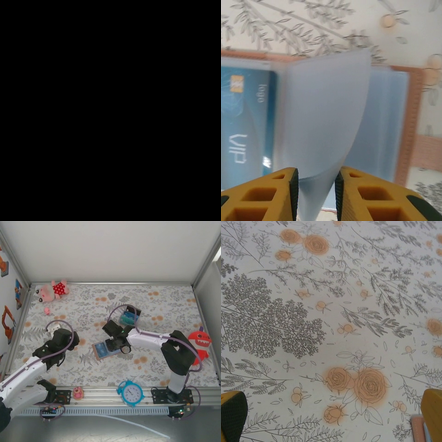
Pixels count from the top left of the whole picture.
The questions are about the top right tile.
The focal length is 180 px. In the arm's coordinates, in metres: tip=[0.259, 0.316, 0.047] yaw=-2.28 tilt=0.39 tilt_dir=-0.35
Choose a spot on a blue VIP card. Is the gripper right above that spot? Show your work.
Blue VIP card: pixel (232, 125)
Where the gripper would land: (321, 160)
Error right in the picture: about -0.064 m
Error up in the picture: about 0.020 m
Picture right, in the arm's axes = (cos(yaw), sin(yaw)) = (cos(-2.28), sin(-2.28)) = (-0.651, -0.759)
Picture up, in the arm's axes = (-sin(yaw), cos(yaw)) = (0.759, -0.651)
Move = error right * picture right + error up * picture up = -0.064 * (-0.651, -0.759) + 0.020 * (0.759, -0.651) = (0.057, 0.036) m
Goal = tip + move = (0.259, 0.316) + (0.057, 0.036) = (0.316, 0.352) m
Distance to move = sqrt(0.057^2 + 0.036^2) = 0.067 m
Lined up (within 0.02 m)? 0.067 >= 0.02, so no
